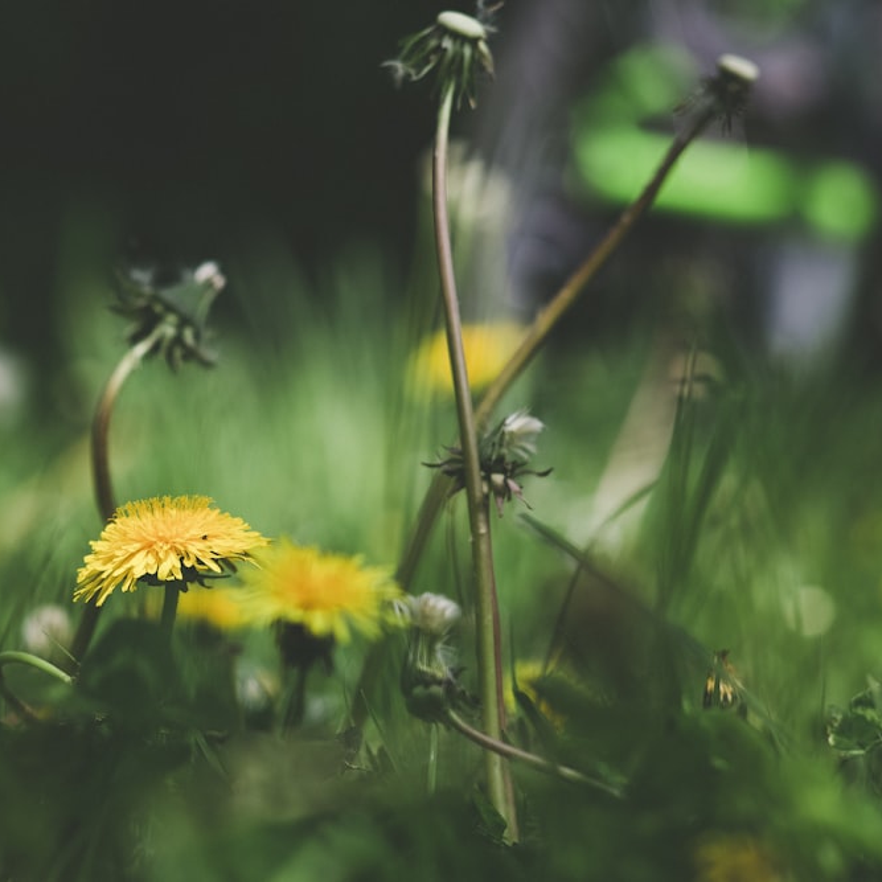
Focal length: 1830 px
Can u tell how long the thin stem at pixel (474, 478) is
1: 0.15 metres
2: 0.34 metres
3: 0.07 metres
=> 1
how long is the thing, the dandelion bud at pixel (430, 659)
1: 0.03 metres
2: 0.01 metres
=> 1
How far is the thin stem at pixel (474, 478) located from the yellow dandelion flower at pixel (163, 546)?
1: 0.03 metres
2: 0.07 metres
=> 2
